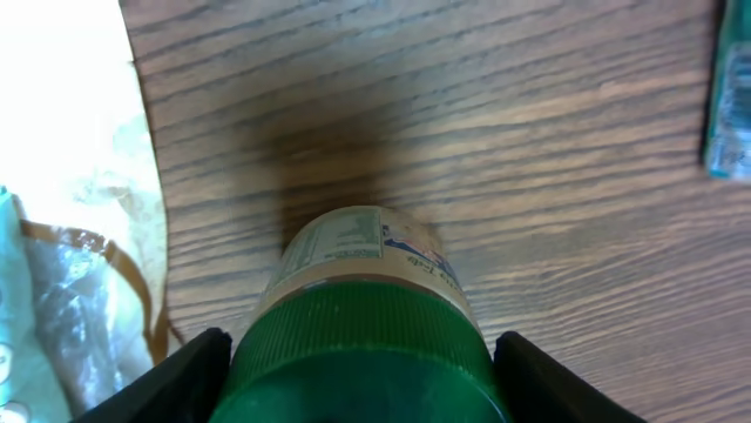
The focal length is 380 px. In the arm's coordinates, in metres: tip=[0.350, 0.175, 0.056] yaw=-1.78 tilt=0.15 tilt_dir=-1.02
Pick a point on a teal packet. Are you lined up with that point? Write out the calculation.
Teal packet: pixel (729, 131)
Where the gripper would land: (355, 248)
Gap right in the picture ≈ 0.136 m
Gap up in the picture ≈ 0.047 m
Picture right, in the arm's axes = (cos(yaw), sin(yaw)) = (cos(-1.78), sin(-1.78)) = (-0.208, -0.978)
Picture up, in the arm's axes = (-sin(yaw), cos(yaw)) = (0.978, -0.208)
Move = gap right · picture right + gap up · picture up = 0.136 · (-0.208, -0.978) + 0.047 · (0.978, -0.208) = (0.018, -0.143) m
Target = tip + move = (0.350, 0.175) + (0.018, -0.143) = (0.368, 0.032) m
Distance to move = √(0.018² + (-0.143)²) = 0.144 m
Lined up (within 0.02 m)? 0.144 ≥ 0.02, so no
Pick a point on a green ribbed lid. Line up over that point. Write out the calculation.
Green ribbed lid: pixel (364, 351)
Where the gripper would land: (355, 248)
Gap right in the picture ≈ -0.003 m
Gap up in the picture ≈ 0.016 m (measured in the arm's xy plane; from this camera angle, the point appears below the landing spot)
Picture right, in the arm's axes = (cos(yaw), sin(yaw)) = (cos(-1.78), sin(-1.78)) = (-0.208, -0.978)
Picture up, in the arm's axes = (-sin(yaw), cos(yaw)) = (0.978, -0.208)
Move = gap right · picture right + gap up · picture up = -0.003 · (-0.208, -0.978) + 0.016 · (0.978, -0.208) = (0.016, 0.000) m
Target = tip + move = (0.350, 0.175) + (0.016, 0.000) = (0.366, 0.175) m
Distance to move = √(0.016² + 0.000²) = 0.016 m
Lined up before the move (within 0.02 m)? 0.016 < 0.02, so yes
